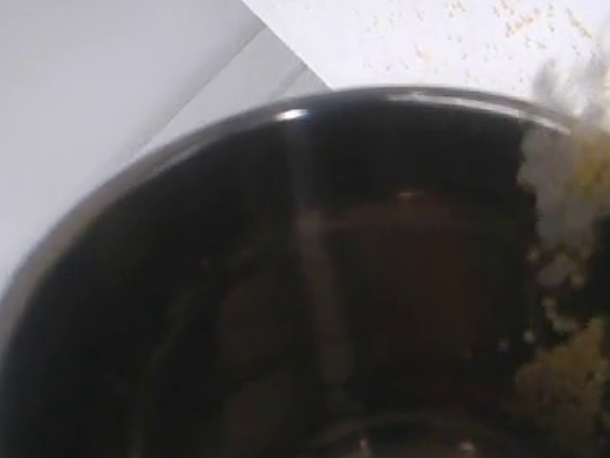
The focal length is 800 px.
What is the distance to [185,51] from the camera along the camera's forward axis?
894 mm

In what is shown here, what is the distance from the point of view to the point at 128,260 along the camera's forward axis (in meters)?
0.103

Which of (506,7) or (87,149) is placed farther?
(87,149)

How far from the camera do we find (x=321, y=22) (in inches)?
15.84

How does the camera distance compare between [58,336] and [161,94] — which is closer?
[58,336]

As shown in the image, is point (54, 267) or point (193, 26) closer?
point (54, 267)

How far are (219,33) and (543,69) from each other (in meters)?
0.673

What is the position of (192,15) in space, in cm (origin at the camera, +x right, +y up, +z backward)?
(-12.3, 23.5, -89.8)

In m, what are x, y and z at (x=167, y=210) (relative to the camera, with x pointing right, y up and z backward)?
(-0.017, 0.002, -0.105)

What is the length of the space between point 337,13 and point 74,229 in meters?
0.302

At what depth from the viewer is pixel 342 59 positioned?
1.387 feet

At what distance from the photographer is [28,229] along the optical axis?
0.849m

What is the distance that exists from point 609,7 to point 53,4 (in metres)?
0.744

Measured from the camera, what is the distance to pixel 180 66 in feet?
2.927

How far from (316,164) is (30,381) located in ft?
0.144

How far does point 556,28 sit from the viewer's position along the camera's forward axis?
250 millimetres

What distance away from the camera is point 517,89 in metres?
0.302

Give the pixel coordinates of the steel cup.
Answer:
(355, 339)
